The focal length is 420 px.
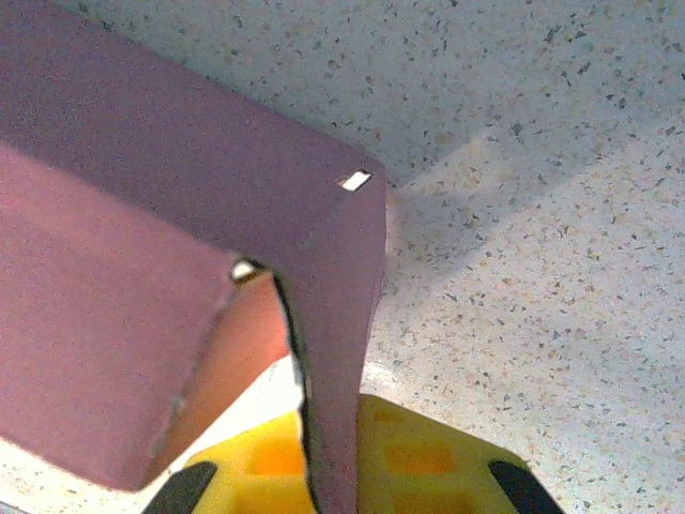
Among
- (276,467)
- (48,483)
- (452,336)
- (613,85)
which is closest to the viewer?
(276,467)

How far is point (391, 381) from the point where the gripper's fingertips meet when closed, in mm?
98

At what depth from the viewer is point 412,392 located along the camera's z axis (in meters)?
0.186

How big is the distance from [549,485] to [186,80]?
225mm

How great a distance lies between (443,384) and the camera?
18.3 cm

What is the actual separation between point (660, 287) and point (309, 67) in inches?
6.17

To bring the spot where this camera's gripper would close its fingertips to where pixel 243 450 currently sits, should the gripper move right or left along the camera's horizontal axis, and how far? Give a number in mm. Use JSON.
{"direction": "left", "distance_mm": 17}

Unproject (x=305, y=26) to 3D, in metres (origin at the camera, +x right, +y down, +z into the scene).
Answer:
(-0.014, -0.086, 0.152)

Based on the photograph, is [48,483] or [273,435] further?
[48,483]

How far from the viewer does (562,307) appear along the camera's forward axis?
16.6cm

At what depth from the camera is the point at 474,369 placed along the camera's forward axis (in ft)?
0.587

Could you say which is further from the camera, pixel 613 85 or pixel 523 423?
pixel 523 423

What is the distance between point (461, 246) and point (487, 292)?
0.072ft

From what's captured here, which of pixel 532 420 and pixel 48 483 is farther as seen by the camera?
pixel 48 483

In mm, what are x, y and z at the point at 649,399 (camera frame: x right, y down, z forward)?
(126, 57, 171)

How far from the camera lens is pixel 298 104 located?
16.0cm

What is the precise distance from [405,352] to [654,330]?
0.322ft

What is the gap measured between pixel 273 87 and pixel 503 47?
84mm

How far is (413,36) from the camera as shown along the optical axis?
148 millimetres

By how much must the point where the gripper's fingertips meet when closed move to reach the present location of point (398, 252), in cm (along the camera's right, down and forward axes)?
(2.1, -3.8, 7.7)

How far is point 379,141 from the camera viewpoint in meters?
0.159

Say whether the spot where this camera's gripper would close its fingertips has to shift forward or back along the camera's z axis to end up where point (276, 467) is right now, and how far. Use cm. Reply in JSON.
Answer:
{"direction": "back", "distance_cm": 2.1}

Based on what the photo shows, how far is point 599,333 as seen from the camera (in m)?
0.166

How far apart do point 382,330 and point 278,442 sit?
0.113 meters

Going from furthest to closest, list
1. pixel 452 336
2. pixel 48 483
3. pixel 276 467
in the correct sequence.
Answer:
pixel 48 483 → pixel 452 336 → pixel 276 467

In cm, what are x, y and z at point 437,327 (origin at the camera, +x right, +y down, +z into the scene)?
(3.9, 2.8, 17.6)

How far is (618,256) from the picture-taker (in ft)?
0.517
